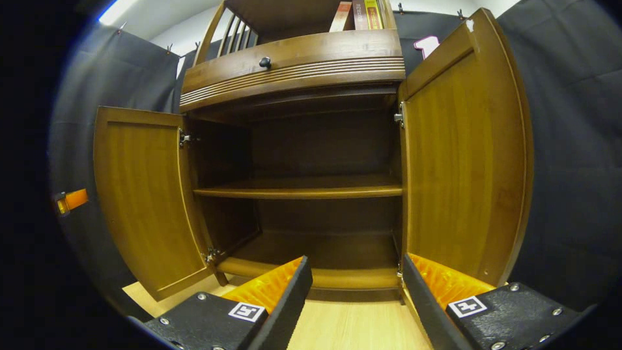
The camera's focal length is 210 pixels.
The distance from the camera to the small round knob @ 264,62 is 37.3 cm.
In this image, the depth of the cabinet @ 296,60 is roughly 37.9 cm.
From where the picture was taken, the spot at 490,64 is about 8.8 cm away.
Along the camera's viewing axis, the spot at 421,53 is 74.5 cm out.
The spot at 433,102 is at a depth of 21.0 cm.
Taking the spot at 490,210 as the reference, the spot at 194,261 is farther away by 37.2 cm.
